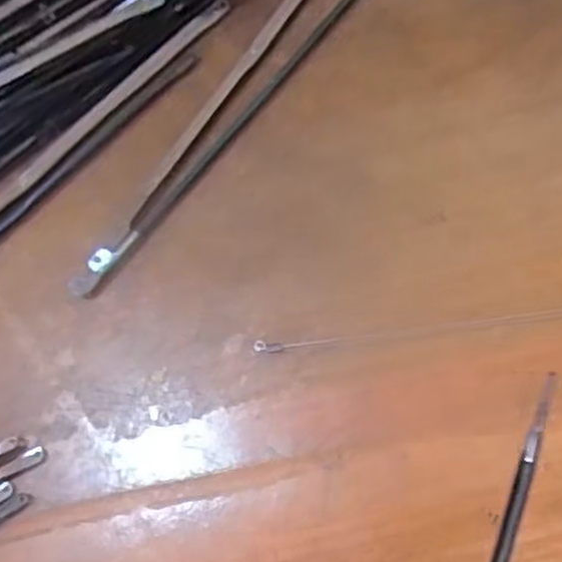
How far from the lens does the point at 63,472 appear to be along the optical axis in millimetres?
241

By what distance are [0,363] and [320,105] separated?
13.7cm

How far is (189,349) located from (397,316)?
0.225 feet

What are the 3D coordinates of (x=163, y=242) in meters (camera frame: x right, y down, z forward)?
(-0.038, -0.011, 0.260)

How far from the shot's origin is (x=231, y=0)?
11.09 inches

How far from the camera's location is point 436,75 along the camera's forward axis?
268 mm

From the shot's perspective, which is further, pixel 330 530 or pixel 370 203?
pixel 370 203

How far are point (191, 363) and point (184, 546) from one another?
0.059 m

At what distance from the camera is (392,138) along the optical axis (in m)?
0.262

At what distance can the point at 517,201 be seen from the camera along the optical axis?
0.815 feet

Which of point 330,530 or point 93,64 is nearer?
point 330,530

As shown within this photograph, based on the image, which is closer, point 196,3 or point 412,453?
point 412,453

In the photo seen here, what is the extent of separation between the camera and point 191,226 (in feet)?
0.855

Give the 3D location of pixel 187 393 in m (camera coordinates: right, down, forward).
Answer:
(-0.030, 0.037, 0.244)

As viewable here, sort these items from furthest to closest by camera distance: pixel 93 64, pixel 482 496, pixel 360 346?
1. pixel 93 64
2. pixel 360 346
3. pixel 482 496

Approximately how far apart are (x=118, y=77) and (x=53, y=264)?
6.8 cm

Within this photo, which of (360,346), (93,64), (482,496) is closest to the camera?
(482,496)

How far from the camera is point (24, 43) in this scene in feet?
0.890

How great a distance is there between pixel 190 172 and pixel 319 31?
6.7 cm

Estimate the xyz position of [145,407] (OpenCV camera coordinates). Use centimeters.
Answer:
(-4.3, 4.1, 24.4)

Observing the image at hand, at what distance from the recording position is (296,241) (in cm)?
25.4

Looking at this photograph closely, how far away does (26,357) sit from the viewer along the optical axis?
0.836ft

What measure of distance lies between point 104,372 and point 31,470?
1.53 inches
